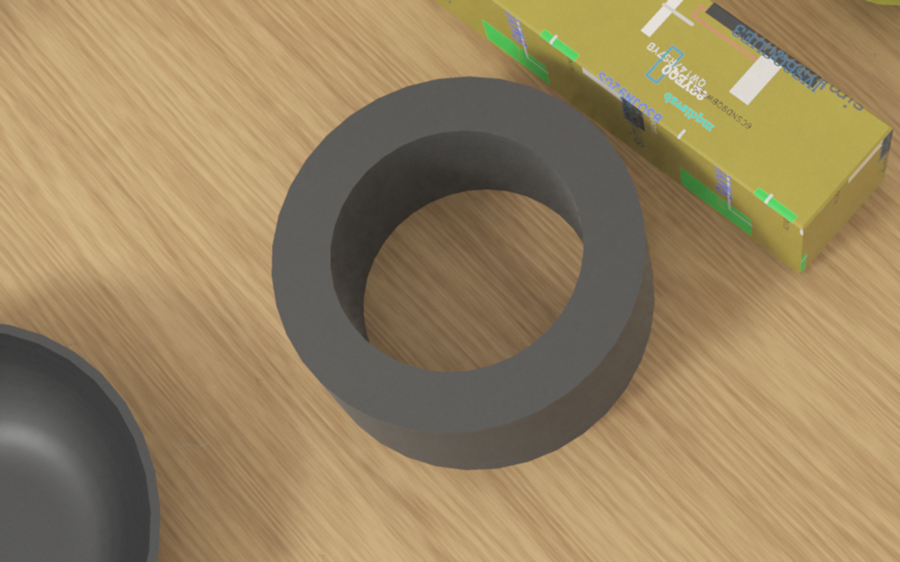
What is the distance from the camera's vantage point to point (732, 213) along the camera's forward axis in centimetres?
54.8

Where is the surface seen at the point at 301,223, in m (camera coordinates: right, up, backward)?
(-0.045, 0.018, -0.530)

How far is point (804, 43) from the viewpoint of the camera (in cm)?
57.4

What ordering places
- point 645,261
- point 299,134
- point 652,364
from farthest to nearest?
point 299,134
point 652,364
point 645,261

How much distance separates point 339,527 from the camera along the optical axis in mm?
547

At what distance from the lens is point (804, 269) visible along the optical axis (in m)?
0.548

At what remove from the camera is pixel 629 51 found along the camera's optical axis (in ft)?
1.764

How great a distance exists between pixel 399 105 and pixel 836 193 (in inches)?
5.27

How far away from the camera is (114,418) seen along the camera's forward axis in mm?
540

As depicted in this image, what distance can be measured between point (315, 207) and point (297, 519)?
3.90 inches

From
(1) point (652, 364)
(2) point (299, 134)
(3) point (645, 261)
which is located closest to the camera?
(3) point (645, 261)

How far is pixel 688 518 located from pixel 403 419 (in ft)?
0.310

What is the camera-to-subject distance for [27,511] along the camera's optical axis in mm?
561

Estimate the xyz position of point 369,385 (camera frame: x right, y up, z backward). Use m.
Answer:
(-0.023, -0.030, -0.509)

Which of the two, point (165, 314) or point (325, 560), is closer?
point (325, 560)

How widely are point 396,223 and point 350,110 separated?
0.046 m

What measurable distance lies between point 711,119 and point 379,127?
100mm

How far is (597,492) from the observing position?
21.14 inches

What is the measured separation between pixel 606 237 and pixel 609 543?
9.4cm

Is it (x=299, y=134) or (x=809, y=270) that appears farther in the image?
(x=299, y=134)

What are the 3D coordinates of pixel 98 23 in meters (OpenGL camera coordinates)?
(-0.124, 0.091, -0.621)

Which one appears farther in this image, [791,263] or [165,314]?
[165,314]

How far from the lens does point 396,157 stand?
0.537 metres
